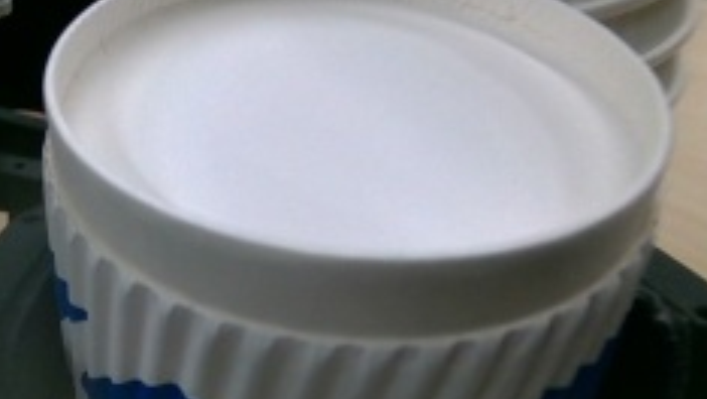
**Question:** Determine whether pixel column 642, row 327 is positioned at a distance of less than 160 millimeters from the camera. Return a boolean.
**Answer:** true

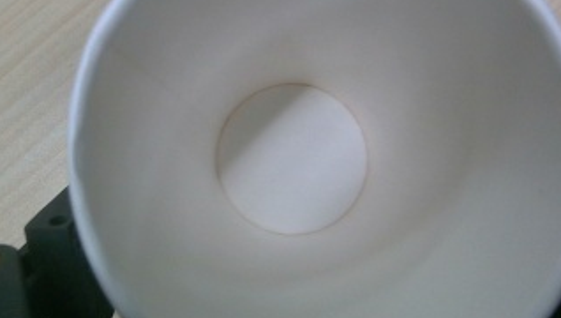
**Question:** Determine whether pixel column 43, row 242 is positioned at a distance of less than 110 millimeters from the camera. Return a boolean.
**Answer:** true

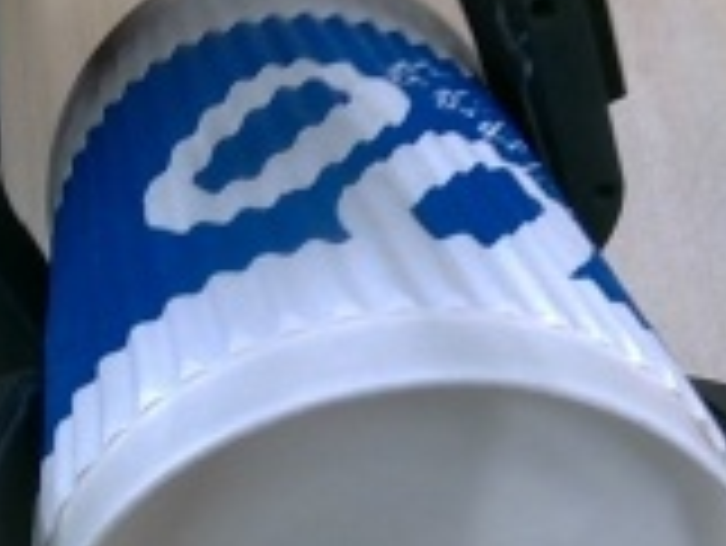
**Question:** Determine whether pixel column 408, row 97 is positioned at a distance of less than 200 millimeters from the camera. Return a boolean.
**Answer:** true

